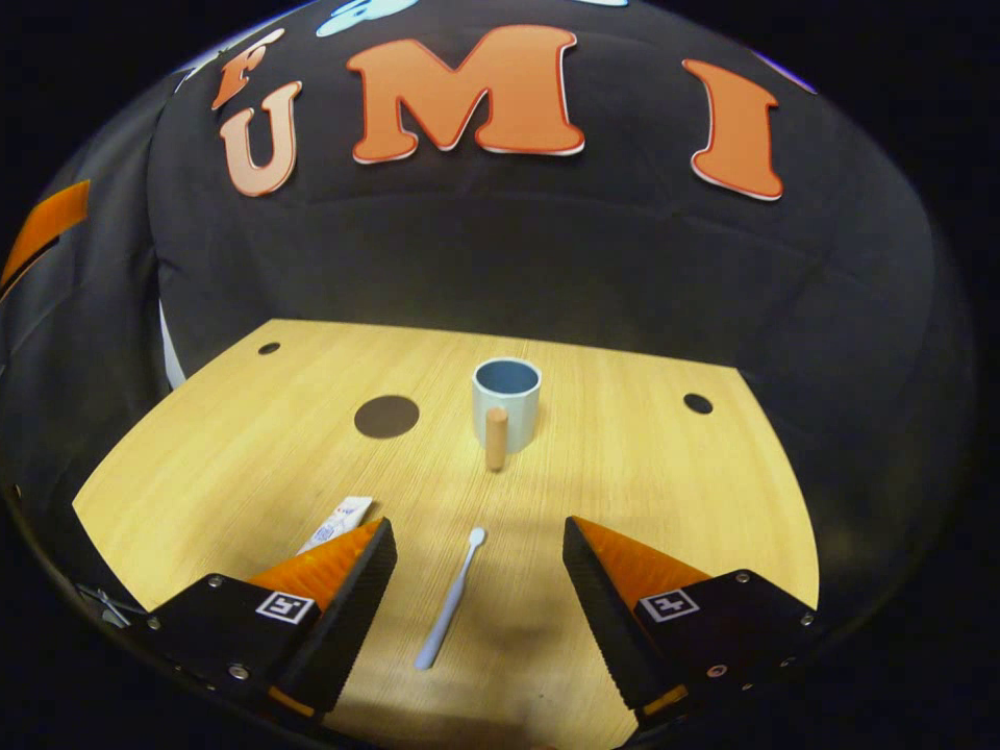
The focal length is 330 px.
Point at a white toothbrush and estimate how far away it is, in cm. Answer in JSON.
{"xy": [451, 599], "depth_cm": 22.1}
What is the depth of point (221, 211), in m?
0.534
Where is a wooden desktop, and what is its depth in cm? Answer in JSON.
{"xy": [659, 479], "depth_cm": 32.7}
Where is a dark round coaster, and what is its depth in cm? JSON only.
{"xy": [386, 416], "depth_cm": 43.4}
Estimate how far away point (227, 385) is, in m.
0.495
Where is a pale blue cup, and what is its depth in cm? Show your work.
Position in the image: (506, 402)
Edge pixels: (474, 399), (537, 408)
Apparent size = √((537 − 474)² + (408 − 399)²) = 64 px
Real size ≈ 6.7 cm
Distance = focal length × real size / apparent size = 330 × 6.7 / 64 = 34.5 cm
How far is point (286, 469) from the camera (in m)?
0.342
